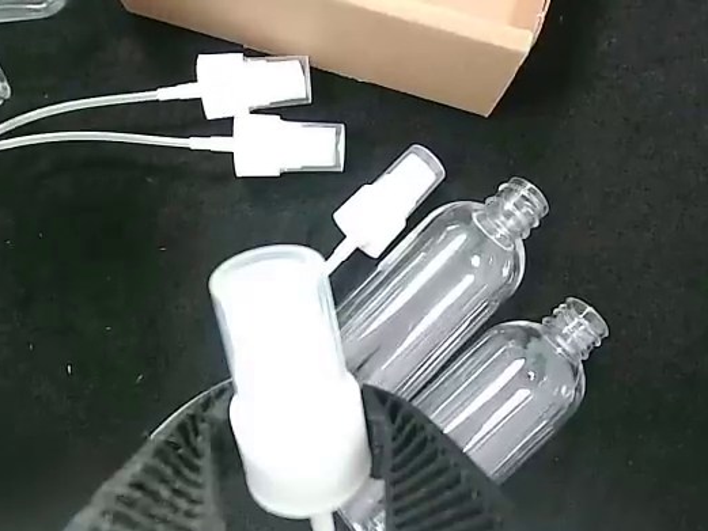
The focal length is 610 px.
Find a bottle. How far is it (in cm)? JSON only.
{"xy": [454, 270], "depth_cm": 21.7}
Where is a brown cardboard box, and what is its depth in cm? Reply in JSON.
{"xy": [454, 53], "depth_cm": 20.2}
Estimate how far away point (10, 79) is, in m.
0.250
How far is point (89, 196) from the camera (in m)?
0.246
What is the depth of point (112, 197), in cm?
24.6
